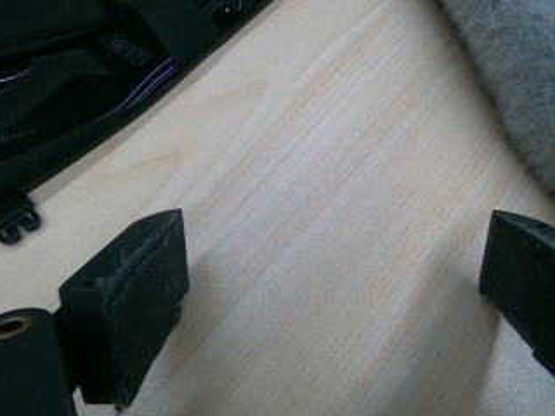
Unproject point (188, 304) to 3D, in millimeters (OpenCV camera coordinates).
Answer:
(-24, 26, 101)

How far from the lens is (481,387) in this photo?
3.47 inches

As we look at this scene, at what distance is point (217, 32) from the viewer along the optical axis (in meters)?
0.143

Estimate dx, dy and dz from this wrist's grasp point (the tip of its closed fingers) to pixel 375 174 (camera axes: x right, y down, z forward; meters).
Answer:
(0.014, -0.017, 0.006)

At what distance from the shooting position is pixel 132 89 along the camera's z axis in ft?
0.431

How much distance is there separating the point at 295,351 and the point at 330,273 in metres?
0.023

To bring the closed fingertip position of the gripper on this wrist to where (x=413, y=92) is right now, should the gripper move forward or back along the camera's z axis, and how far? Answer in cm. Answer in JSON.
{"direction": "forward", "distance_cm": 2.1}

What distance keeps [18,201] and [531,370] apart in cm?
14.7

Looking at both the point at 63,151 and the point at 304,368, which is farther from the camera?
the point at 63,151

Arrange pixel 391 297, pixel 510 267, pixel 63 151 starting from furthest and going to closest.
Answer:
pixel 63 151, pixel 391 297, pixel 510 267

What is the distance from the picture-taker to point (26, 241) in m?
0.112

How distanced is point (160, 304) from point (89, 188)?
62 millimetres

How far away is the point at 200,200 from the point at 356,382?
67mm

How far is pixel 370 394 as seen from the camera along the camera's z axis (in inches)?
3.50

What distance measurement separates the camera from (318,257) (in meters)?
0.106

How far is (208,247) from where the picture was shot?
0.357 feet

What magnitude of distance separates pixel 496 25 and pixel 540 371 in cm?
10.1

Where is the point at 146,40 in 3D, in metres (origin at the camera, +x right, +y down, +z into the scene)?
(-0.048, -0.061, 0.139)

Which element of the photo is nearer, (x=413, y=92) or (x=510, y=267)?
(x=510, y=267)

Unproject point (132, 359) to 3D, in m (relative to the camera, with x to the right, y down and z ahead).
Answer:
(-0.024, 0.026, 0.065)

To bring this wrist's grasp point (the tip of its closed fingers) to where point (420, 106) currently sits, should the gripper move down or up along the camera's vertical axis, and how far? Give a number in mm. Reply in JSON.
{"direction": "up", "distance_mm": 42}

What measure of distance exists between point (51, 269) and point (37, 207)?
0.072 ft

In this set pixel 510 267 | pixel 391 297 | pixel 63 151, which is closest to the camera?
pixel 510 267

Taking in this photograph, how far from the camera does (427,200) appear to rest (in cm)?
11.2

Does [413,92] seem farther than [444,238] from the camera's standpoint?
Yes

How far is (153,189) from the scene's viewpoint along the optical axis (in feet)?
0.390

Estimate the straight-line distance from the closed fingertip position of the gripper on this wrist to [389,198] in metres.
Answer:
0.019
